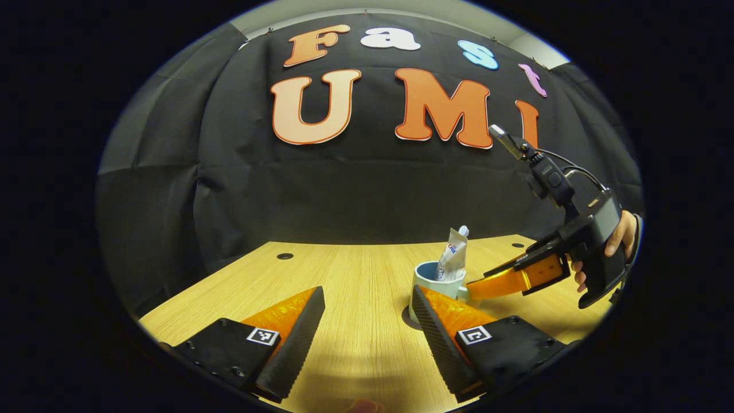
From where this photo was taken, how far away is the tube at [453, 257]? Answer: Depth: 0.228 m.
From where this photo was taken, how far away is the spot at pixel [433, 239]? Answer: Depth: 0.658 m.
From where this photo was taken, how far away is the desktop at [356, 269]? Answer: Depth: 0.482 m.
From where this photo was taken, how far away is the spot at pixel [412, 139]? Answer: Depth: 0.574 m.
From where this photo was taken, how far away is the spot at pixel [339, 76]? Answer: Depth: 0.497 m.
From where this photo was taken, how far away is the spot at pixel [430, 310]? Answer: Depth: 0.100 m.
